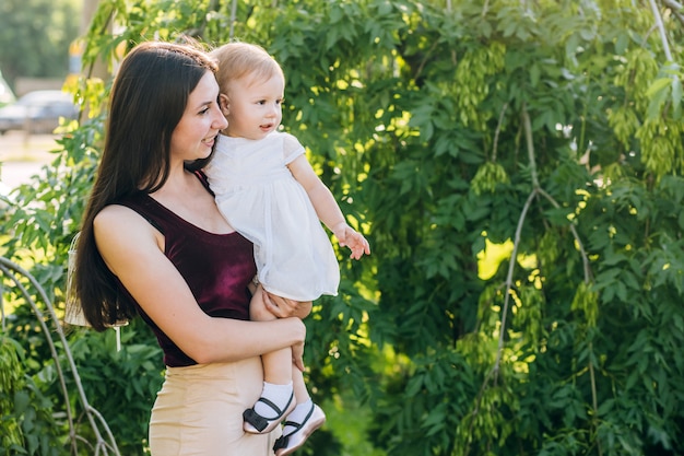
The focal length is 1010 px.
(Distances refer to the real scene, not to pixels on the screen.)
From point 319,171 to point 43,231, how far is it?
3.94 ft

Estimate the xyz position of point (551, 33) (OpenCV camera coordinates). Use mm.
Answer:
(878, -816, 4250)

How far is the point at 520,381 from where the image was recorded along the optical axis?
4246mm

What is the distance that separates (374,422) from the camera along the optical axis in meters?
5.70

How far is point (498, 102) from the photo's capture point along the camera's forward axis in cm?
424

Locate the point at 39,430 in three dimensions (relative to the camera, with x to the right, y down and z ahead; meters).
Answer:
(-1.07, 0.71, 3.58)

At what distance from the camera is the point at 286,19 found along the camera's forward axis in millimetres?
4098

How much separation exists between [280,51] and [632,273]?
64.5 inches

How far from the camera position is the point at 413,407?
4309 millimetres

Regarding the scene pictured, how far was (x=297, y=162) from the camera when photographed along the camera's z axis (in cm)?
251

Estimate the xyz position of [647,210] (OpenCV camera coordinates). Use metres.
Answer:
(1.19, -0.07, 3.95)

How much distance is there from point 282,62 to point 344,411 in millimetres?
2729

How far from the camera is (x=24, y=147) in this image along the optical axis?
1003 inches

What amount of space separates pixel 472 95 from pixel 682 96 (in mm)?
844

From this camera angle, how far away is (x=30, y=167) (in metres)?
20.2

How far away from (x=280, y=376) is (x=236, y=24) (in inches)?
88.0

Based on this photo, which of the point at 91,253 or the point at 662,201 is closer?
the point at 91,253

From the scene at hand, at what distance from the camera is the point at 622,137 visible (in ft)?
13.1

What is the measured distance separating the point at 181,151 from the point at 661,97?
1818 mm

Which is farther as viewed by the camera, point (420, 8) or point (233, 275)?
point (420, 8)

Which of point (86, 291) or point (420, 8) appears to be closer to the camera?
point (86, 291)
